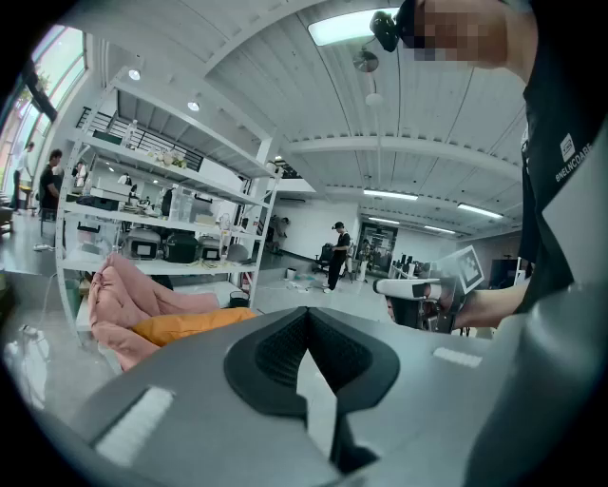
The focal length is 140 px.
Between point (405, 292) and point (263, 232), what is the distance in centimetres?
178.5

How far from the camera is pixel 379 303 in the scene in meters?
2.866

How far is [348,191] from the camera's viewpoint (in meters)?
3.895

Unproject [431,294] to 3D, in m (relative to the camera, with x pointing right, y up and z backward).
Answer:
(0.195, -0.087, -0.172)

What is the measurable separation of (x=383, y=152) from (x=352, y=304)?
287.8 centimetres

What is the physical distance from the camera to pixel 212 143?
1120mm

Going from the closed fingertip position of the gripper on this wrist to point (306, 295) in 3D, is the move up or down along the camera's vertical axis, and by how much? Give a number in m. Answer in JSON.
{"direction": "down", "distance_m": 1.085}

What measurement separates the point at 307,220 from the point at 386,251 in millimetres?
3208

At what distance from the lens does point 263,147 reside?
2101 mm

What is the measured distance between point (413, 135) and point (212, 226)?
9.082 ft

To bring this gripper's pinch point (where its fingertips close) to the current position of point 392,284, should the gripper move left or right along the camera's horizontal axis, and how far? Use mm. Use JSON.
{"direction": "right", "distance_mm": 125}

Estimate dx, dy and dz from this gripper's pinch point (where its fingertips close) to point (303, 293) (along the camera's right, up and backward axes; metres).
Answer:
(-0.064, -1.065, -2.686)

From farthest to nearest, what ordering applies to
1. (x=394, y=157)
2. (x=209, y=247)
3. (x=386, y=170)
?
(x=386, y=170), (x=394, y=157), (x=209, y=247)

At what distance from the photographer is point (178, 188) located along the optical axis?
986mm

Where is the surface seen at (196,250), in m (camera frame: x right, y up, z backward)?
(-1.089, -0.121, -1.212)

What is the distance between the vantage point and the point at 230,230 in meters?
1.380

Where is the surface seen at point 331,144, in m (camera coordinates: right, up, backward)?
(0.406, 1.549, -2.088)

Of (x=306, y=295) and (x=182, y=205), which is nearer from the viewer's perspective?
(x=182, y=205)

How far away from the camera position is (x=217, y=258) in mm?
1520

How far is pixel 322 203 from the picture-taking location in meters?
5.000

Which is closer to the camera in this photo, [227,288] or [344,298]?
[227,288]

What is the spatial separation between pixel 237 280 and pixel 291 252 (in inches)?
133.34

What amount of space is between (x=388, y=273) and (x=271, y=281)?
14.175 ft

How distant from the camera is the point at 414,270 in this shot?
3.209 metres

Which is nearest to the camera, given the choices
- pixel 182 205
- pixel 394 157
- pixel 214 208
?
pixel 182 205

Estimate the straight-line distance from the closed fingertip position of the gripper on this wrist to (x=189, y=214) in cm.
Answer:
141.3

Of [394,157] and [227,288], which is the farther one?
[394,157]
